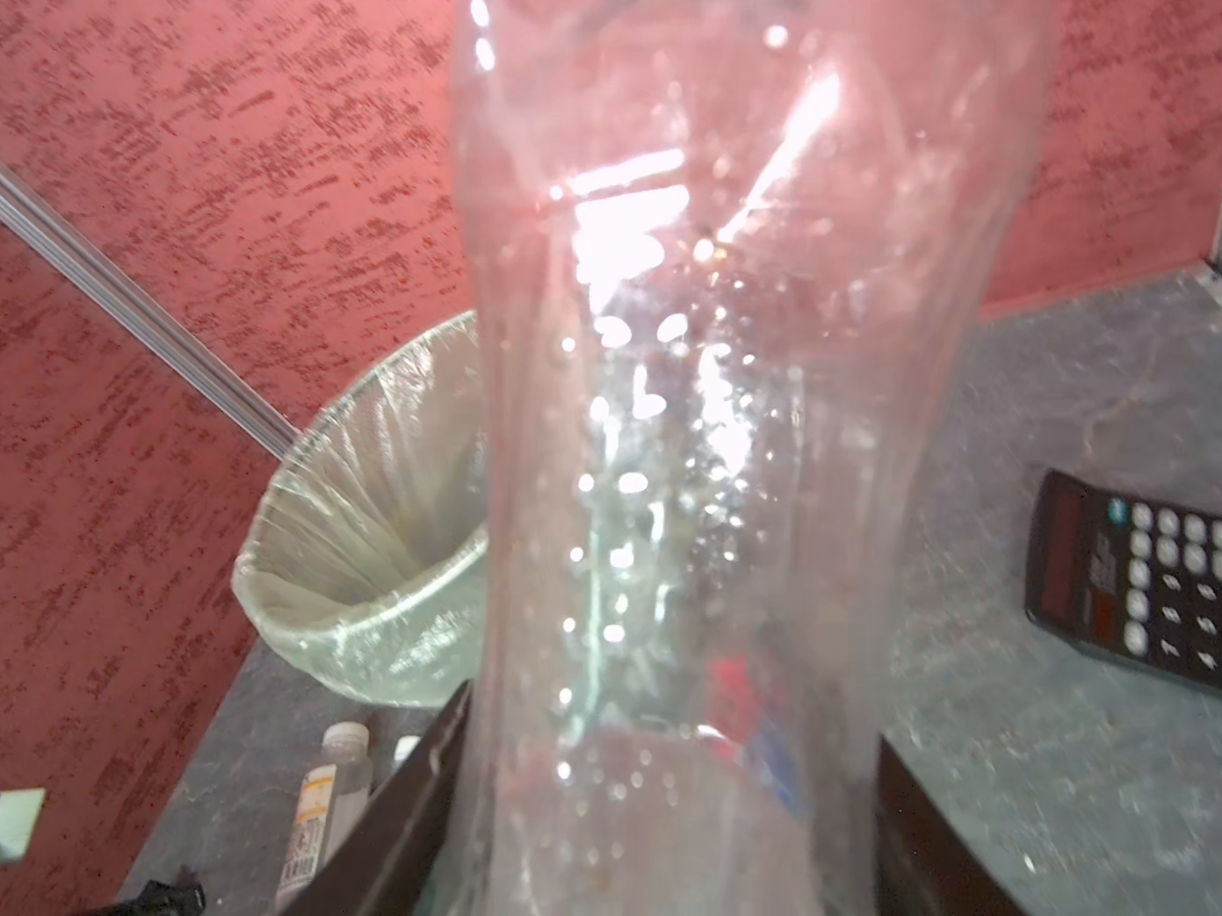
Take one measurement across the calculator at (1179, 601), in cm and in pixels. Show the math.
Actual size ≈ 11.5 cm
Endpoints: (1160, 674), (1203, 512)
Size in pixels = √((1203 - 1160)² + (674 - 512)²) = 168 px
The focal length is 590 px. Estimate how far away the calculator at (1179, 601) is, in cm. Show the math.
Depth = focal length × actual size / size in pixels = 590 × 11.5 / 168 = 40.4 cm
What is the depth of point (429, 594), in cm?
29.3
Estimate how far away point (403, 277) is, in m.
0.701
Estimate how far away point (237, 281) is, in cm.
74.2
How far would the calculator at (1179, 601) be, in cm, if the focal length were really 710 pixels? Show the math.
Depth = focal length × actual size / size in pixels = 710 × 11.5 / 168 = 48.6 cm
